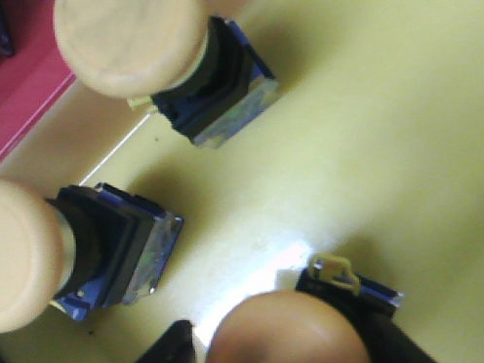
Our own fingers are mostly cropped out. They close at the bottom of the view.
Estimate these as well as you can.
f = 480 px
Could you tell me how far to the left or right the yellow cap seen at [17, 251] is from the fingers?
a: left by 2.6 inches
b: right by 2.6 inches
-> a
Along the gripper's forward direction, how far do the fingertips have left to the yellow cap seen at [17, 251]?
-> 0.3 inches
